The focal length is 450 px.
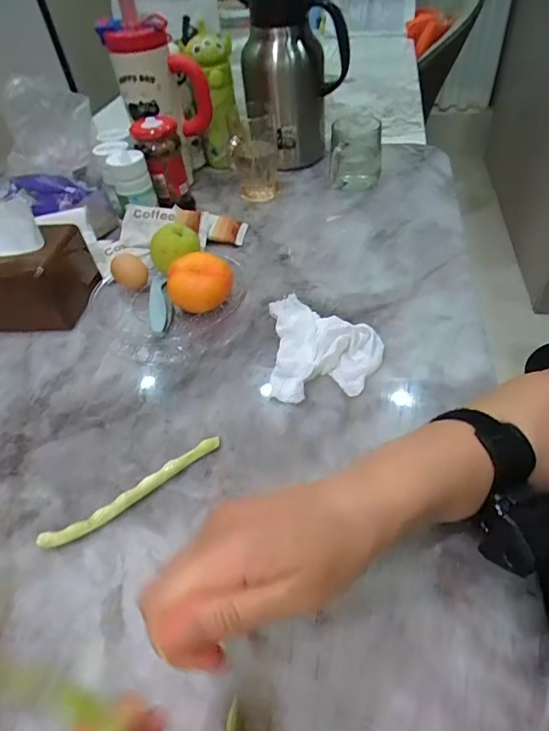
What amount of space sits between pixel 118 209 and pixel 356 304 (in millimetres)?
397

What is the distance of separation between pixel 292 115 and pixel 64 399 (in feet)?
2.01

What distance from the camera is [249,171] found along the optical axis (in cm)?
72.7

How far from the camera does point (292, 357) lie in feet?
1.54

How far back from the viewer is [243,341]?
0.51 meters

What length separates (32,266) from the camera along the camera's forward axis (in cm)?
52.0

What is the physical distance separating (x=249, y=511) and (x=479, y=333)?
0.38 m

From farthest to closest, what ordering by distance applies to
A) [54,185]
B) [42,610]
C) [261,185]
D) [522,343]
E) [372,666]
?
[522,343]
[261,185]
[54,185]
[42,610]
[372,666]

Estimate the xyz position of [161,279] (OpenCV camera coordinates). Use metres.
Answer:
(-0.143, -0.108, 0.582)

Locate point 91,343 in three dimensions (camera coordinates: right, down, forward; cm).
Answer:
(-21.0, -2.5, 52.7)

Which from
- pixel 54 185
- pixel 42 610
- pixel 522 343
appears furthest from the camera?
pixel 522 343

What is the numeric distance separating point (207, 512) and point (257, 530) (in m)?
0.17

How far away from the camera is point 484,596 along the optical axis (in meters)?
0.30

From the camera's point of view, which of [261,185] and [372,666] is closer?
[372,666]

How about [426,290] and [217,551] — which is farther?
[426,290]

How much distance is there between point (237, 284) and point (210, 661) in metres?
0.44

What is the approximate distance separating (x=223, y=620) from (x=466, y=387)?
0.33m

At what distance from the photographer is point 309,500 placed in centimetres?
23.2

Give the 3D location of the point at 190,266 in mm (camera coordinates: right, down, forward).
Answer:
(-98, -115, 533)

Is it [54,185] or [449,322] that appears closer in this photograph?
[449,322]

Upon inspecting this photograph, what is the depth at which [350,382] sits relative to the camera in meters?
0.45

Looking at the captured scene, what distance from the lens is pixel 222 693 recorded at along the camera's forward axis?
0.899 feet

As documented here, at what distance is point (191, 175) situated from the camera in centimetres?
80.0
